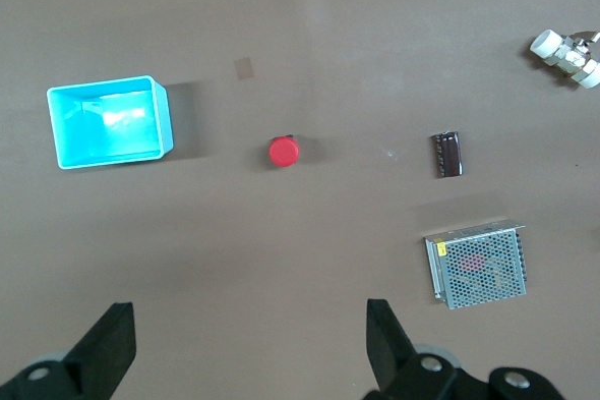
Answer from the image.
Determine how far the end effector tips are from the red button.
0.352 metres
